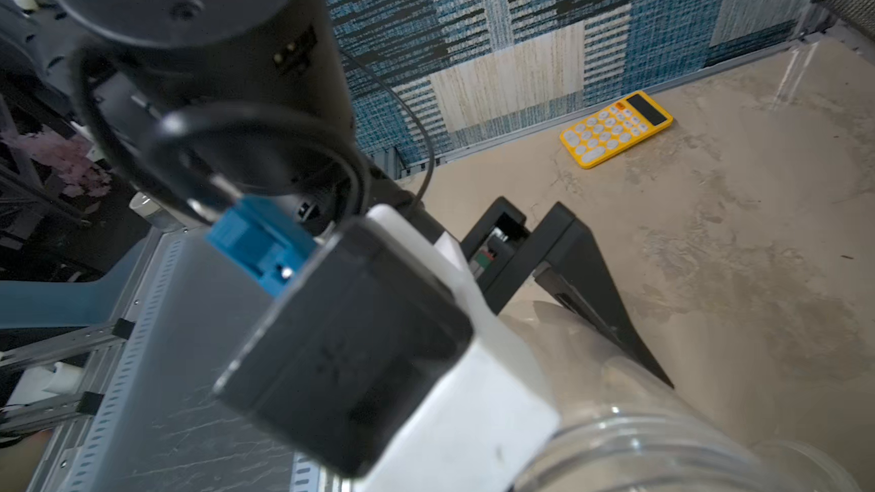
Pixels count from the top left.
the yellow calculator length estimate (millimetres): 142
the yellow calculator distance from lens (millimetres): 509
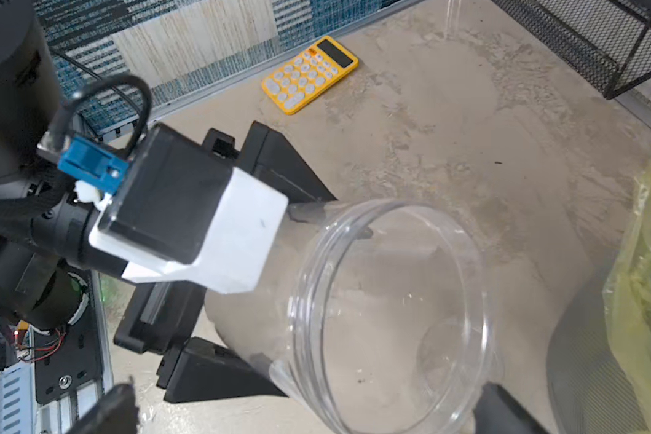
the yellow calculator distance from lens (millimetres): 651
